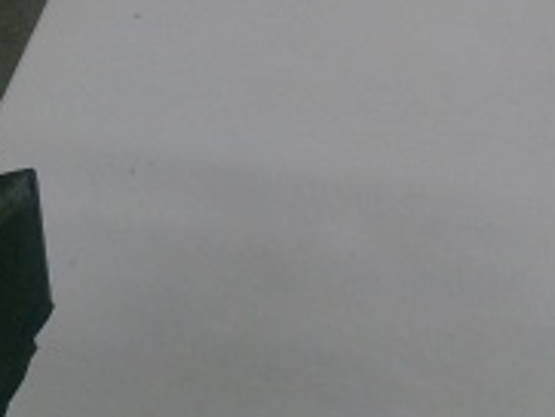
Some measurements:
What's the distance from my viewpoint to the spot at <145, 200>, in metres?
0.180 m
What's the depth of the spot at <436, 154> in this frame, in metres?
0.203 m
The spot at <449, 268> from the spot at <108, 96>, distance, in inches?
4.4 in
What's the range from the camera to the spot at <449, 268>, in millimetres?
178 mm
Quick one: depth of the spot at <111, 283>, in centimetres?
16.4 cm
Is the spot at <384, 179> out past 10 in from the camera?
Nope
